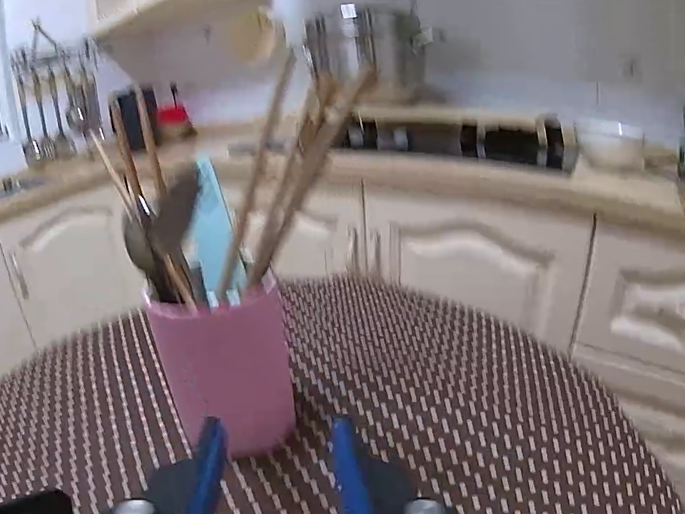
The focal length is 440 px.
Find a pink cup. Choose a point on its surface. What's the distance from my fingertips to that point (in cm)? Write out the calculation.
Where the fingertips would meet: pixel (281, 439), depth ≈ 12.9 cm
Pink cup: pixel (226, 355), depth ≈ 23.9 cm
Ahead = object depth - fingertip depth = 23.9 - 12.9 = 11.0 cm
Right of the fingertips ≈ -2.9 cm
Down from the fingertips ≈ -1.6 cm
Straight-line distance = √(ahead² + right² + down²) = √(11.0² + (-2.9)² + (-1.6)²) = 11.5 cm
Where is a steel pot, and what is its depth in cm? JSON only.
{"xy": [357, 36], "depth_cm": 81.5}
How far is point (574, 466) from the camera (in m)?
0.222
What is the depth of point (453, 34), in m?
0.962
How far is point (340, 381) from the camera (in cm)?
33.2
